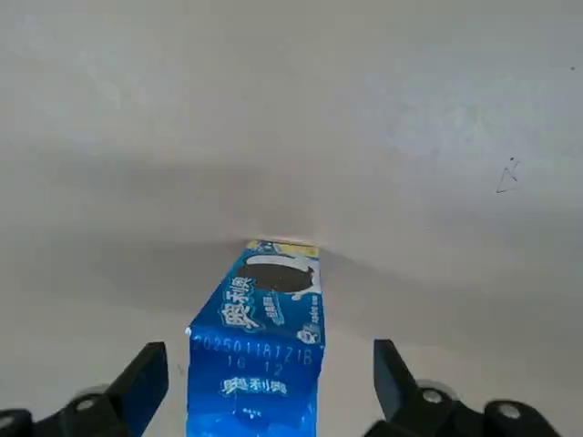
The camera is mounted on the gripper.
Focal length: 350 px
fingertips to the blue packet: 0.6 cm left, 0.0 cm down, 0.2 cm back
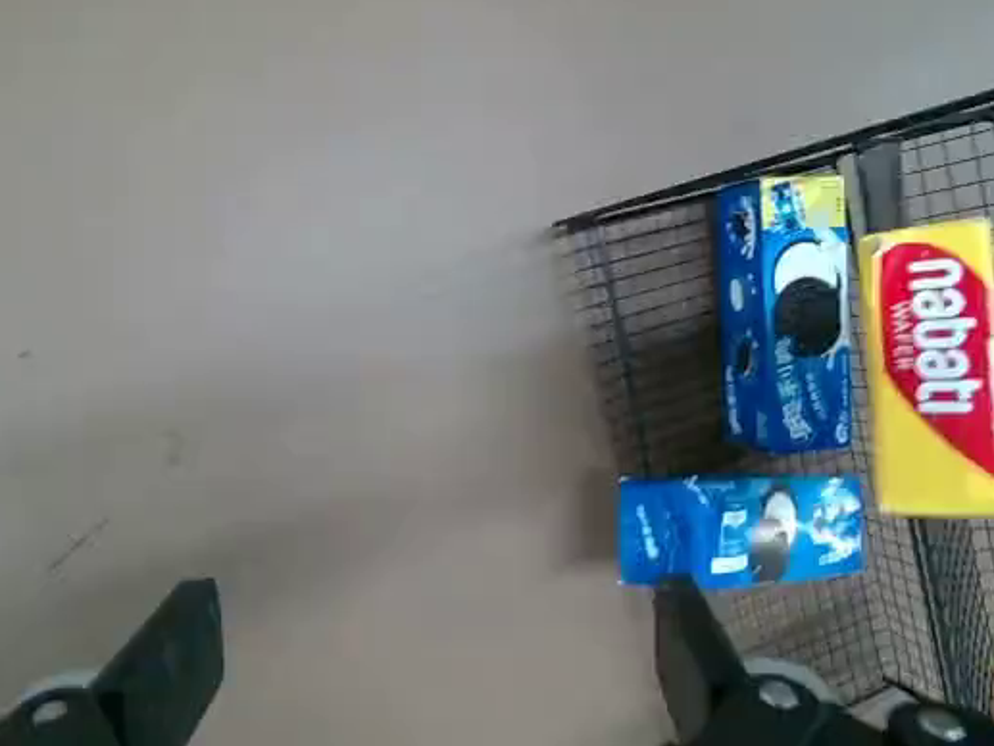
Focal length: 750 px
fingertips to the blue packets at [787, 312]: 19.5 cm right, 2.5 cm up, 31.2 cm forward
